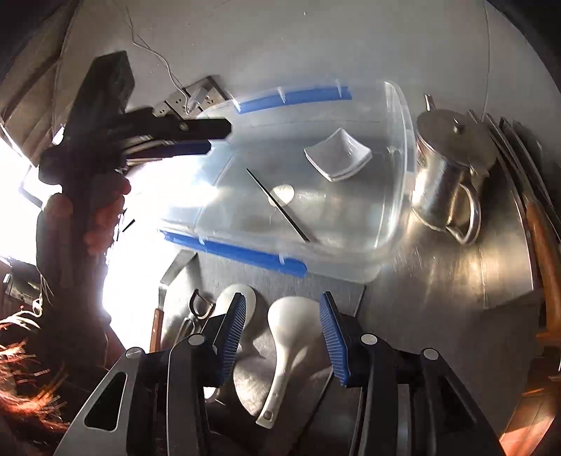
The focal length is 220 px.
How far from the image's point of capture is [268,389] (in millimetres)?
279

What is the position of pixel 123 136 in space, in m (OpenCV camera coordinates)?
(-0.107, -0.076, 0.105)

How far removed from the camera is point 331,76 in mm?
316

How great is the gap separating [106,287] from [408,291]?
2.785ft

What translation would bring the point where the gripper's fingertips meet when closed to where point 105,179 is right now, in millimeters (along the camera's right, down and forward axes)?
(-146, -93, 0)

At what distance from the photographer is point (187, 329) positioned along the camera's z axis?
0.37 m

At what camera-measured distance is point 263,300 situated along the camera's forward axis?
34.4 cm

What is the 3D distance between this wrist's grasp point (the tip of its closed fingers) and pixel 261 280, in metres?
0.23

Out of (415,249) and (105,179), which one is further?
(415,249)

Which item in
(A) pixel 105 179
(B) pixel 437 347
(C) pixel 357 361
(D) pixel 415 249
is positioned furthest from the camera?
(D) pixel 415 249

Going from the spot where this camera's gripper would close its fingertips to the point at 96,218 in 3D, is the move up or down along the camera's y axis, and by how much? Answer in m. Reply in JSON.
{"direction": "up", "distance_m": 0.060}

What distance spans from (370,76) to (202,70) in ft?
1.28

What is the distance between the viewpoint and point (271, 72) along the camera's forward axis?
348 mm

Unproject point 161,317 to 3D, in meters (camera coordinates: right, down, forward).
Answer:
(-0.250, 0.149, 0.392)

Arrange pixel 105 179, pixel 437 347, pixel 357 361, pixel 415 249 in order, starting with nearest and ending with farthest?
pixel 357 361, pixel 105 179, pixel 437 347, pixel 415 249

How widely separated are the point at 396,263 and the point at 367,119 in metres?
0.31

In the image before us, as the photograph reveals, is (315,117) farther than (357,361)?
Yes

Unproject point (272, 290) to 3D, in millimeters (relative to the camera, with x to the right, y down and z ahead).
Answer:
(-11, 72, 346)

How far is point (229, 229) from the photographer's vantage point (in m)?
0.43

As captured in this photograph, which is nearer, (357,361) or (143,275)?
(357,361)

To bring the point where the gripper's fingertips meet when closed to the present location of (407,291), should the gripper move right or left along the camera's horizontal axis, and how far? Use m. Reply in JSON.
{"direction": "right", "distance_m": 0.182}

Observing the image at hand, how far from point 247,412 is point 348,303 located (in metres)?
0.24

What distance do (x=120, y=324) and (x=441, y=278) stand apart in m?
0.74

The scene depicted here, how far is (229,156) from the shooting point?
528 millimetres

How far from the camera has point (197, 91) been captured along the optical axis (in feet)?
1.45

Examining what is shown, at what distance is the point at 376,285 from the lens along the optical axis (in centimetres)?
28.6

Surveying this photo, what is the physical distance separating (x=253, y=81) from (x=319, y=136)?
205mm
